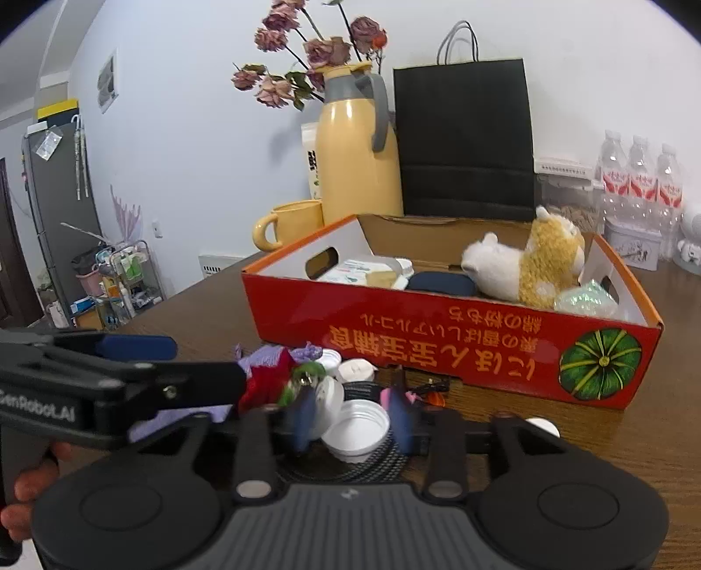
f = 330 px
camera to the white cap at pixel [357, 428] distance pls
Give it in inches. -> Estimated at 6.8 inches.
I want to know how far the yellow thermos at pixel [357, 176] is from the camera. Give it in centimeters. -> It's about 47.0 centimeters away.
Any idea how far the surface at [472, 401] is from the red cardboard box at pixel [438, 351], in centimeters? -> It comes to 4.2 centimeters.
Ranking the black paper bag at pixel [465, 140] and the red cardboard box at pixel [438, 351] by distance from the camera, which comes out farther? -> The black paper bag, I'd say.
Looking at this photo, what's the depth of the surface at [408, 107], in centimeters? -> Close to 50.6 centimeters.
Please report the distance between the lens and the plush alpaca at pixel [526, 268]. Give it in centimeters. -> It's 27.5 centimeters away.
